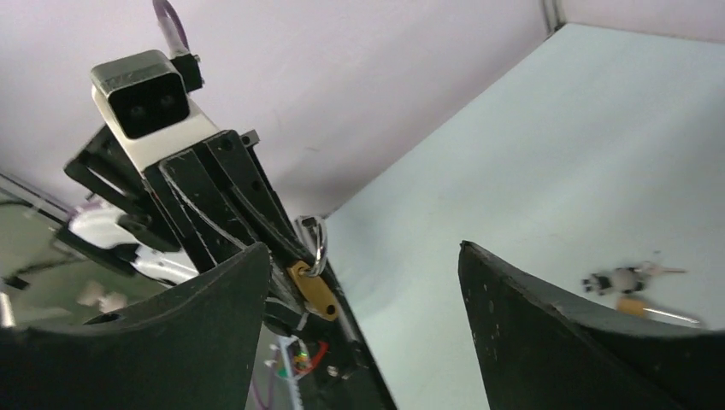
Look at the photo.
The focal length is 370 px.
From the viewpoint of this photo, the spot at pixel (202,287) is 0.094 m away.
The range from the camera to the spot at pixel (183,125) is 0.235 m.
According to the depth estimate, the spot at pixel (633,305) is 0.395 m from the camera.
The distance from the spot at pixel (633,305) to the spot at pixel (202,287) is 0.458 m.
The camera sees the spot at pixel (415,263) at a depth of 0.601 m.
